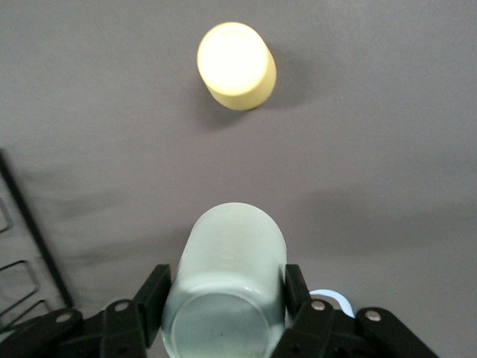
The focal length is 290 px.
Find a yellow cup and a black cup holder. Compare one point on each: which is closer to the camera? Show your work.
Yellow cup: at (236, 66), depth ≈ 22.9 cm
Black cup holder: at (35, 232), depth ≈ 36.2 cm
Compare the depths: 22.9 < 36.2
Closer to the camera: yellow cup
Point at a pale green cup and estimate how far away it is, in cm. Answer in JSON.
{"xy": [227, 253], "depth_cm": 14.0}
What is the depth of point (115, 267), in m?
0.369
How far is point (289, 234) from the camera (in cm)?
34.7
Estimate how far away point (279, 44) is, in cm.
30.3
